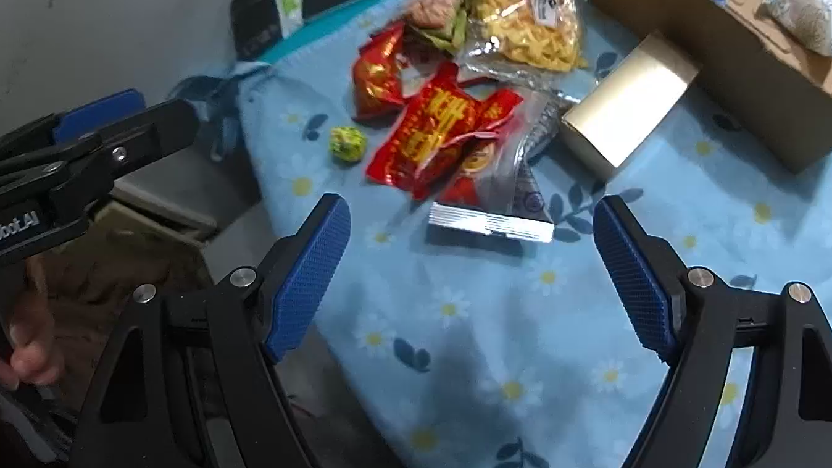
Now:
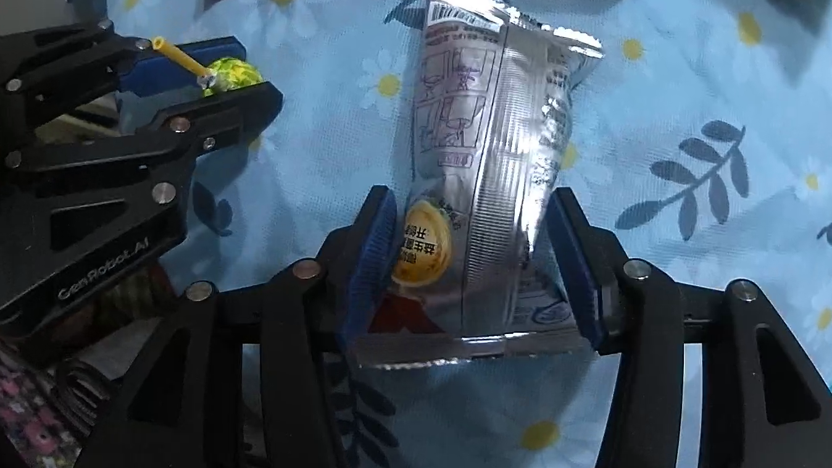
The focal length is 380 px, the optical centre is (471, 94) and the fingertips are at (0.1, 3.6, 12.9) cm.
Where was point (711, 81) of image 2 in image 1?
[735, 252]
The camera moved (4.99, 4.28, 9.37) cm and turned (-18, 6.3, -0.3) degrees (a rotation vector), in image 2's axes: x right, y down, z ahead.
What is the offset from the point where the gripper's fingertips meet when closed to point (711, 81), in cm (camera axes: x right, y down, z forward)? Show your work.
Match in image 1: (735, 252)
Lens distortion: too large to triangulate
Estimated depth ~ 13.1 cm
Right of the camera ~ 9.7 cm
Down from the camera ~ -0.6 cm
From the fingertips = (right, down, depth) - fingertips = (9.7, -0.6, 13.1) - (0.1, 3.6, 12.9) = (9.6, -4.2, 0.2) cm
Between the fingers? no
